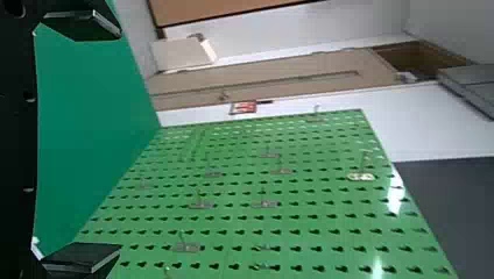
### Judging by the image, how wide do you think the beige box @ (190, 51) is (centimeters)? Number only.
26.6

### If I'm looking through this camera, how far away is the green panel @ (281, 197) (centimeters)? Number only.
77.2

